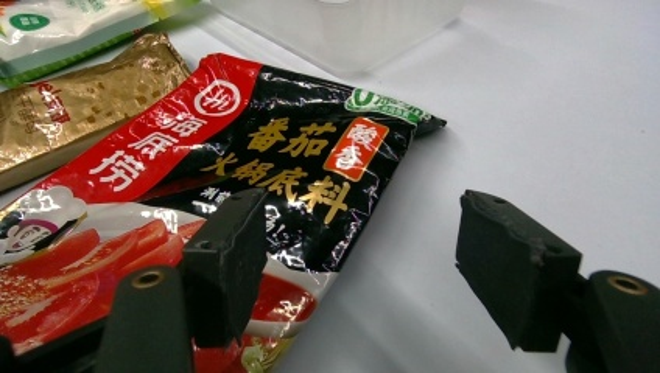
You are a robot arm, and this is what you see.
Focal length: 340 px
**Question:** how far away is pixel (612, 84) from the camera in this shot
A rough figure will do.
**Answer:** Somewhere near 20 centimetres.

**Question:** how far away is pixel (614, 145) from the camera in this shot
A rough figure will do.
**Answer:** Somewhere near 17 centimetres.

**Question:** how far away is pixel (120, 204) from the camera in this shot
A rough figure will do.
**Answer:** Somewhere near 15 centimetres.

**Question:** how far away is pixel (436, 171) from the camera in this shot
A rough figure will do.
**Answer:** Somewhere near 17 centimetres.

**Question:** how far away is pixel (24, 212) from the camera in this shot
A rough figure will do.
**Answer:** Somewhere near 14 centimetres.

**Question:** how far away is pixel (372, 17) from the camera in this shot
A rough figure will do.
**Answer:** Somewhere near 20 centimetres.

